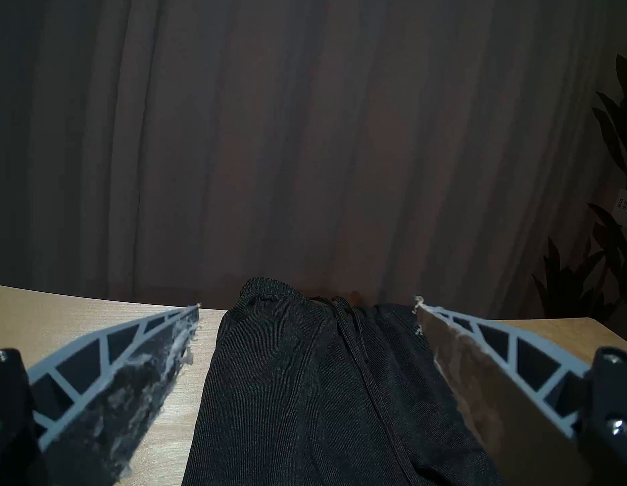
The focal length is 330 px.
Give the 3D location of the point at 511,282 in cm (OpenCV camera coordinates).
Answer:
(84.9, 17.6, 134.5)

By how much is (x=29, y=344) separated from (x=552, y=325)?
80.6 centimetres

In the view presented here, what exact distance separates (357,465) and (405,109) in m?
1.026

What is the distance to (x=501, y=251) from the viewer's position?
1.273 meters

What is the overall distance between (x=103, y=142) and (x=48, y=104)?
0.636ft

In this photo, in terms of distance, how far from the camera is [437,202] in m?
1.140

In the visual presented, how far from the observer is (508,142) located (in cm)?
111.1

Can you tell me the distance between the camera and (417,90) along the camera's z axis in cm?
101.0

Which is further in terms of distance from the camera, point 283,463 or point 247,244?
point 247,244

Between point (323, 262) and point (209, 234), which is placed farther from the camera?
point (323, 262)

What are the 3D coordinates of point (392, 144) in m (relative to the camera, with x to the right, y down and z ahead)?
(0.266, -0.331, 1.069)

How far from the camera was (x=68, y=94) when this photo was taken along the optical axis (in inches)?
31.22

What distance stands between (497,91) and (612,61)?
0.674 meters

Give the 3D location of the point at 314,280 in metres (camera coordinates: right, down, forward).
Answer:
(0.005, 0.140, 1.221)

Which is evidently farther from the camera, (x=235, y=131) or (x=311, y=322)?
(x=235, y=131)

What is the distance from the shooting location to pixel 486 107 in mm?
1056

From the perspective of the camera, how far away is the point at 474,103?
3.431 ft

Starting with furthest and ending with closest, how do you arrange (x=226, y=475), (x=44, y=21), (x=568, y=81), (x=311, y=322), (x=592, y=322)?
1. (x=568, y=81)
2. (x=44, y=21)
3. (x=592, y=322)
4. (x=311, y=322)
5. (x=226, y=475)

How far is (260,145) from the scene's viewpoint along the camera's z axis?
1.001 meters

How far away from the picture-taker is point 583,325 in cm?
61.1

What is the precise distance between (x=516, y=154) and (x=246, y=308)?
46.96 inches

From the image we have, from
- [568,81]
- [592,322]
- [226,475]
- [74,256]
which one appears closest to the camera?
[226,475]

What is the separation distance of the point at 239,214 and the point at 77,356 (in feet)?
3.359
